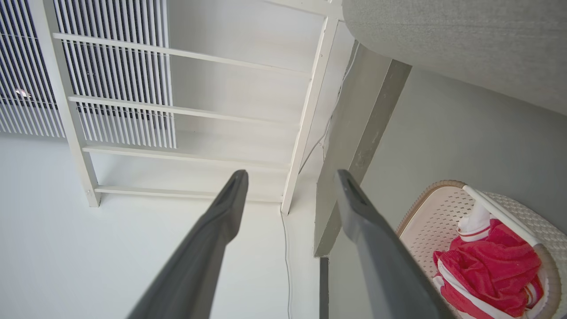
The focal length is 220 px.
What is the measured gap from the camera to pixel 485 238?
0.35m

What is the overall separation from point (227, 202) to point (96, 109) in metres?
0.96

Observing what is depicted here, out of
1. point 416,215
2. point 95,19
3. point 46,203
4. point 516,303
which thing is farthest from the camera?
point 46,203

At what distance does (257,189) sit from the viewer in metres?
1.05

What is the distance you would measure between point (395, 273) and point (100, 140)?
1.07 meters

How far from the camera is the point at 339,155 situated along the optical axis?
35.59 inches

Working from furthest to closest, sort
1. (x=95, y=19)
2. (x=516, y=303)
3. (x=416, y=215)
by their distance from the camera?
(x=95, y=19), (x=416, y=215), (x=516, y=303)

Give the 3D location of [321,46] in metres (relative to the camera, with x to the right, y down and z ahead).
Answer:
(0.123, -0.365, 0.709)

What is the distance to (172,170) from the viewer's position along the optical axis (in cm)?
99.3

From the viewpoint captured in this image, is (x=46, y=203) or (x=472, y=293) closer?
(x=472, y=293)

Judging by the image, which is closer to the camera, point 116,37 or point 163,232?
point 116,37

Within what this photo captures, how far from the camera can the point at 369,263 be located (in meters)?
0.07

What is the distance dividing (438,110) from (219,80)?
81.1cm

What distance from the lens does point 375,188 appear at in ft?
2.49

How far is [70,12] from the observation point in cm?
60.0

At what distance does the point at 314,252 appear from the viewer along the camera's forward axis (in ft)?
3.46

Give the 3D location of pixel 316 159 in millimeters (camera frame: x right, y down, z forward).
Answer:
(177, 9, 1170)

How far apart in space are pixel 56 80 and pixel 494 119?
116.8 cm

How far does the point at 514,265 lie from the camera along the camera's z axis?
29.9 cm

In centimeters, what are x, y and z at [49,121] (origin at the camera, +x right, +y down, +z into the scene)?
(-101.7, -15.6, 89.0)

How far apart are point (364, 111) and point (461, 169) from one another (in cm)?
35.6

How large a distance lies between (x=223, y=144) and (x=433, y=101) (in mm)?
875

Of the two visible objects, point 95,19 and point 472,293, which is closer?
point 472,293
